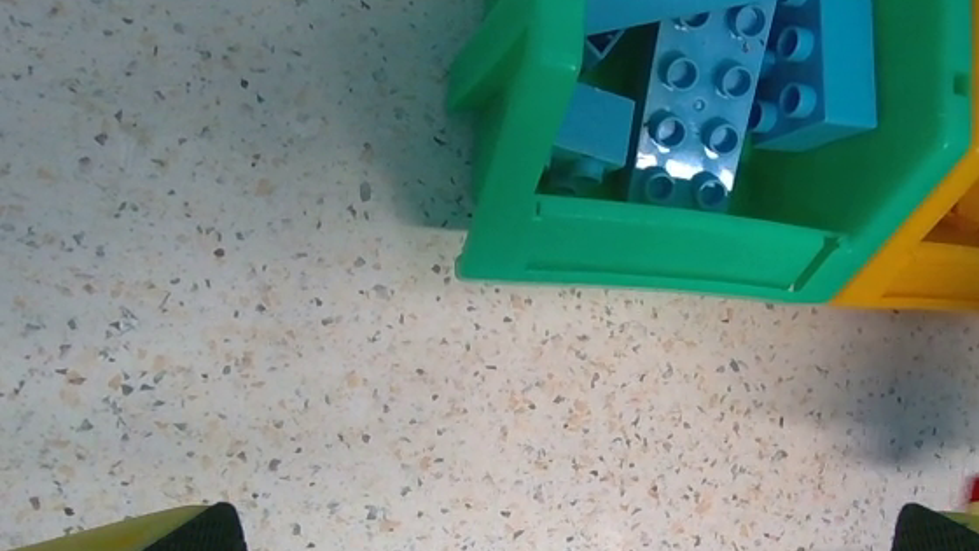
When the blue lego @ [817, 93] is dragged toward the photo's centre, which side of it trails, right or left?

right

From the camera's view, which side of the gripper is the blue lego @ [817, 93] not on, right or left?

left

